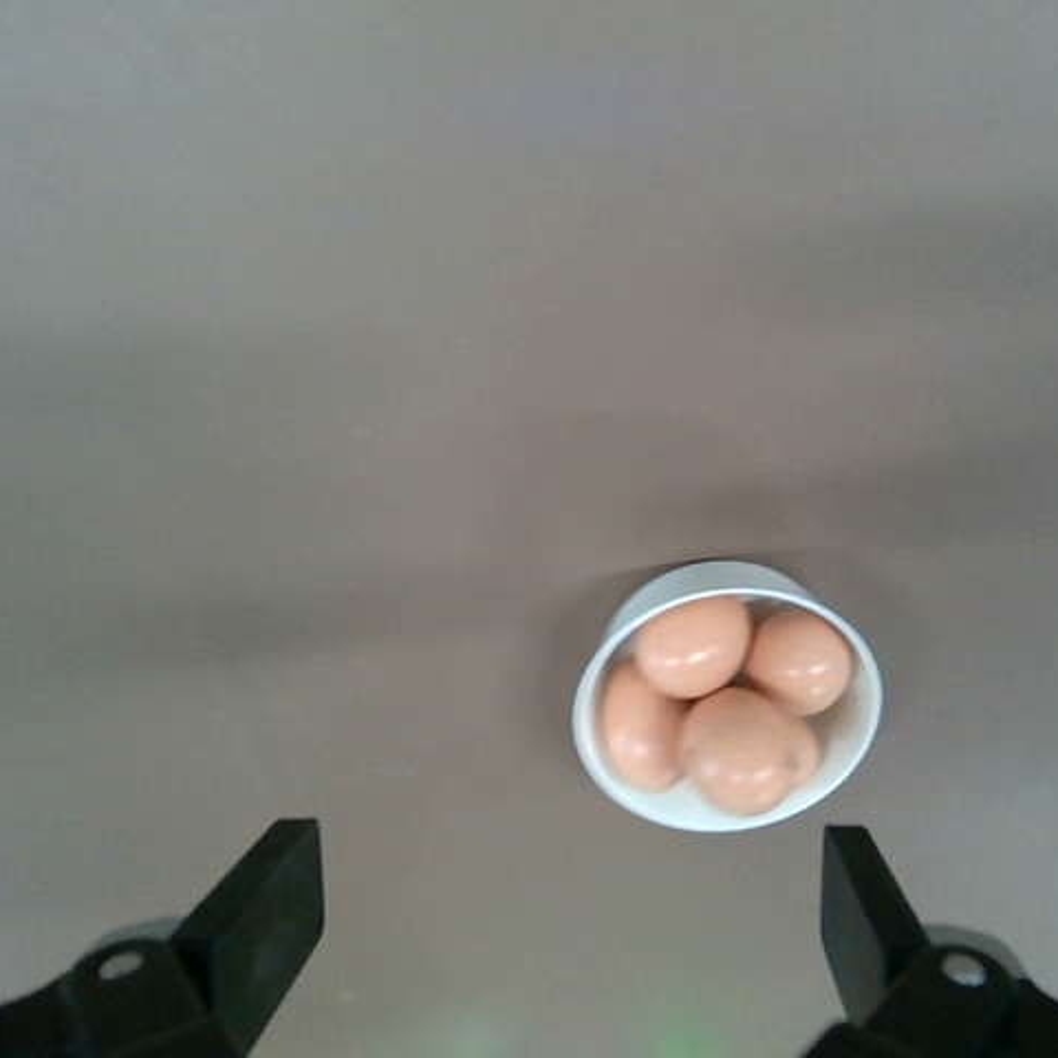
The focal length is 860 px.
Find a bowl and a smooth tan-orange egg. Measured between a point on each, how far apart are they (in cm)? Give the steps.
Bowl: at (847, 726), depth ≈ 34.5 cm
Smooth tan-orange egg: at (642, 721), depth ≈ 33.3 cm
Gap across the image ≈ 8.3 cm
Depth gap = 34.5 - 33.3 = 1.2 cm
Straight-line distance = √(gap across the image² + depth gap²) = √(8.3² + 1.2²) = 8.4 cm
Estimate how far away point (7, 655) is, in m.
0.361
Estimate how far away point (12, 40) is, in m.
0.267
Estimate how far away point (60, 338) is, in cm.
30.6
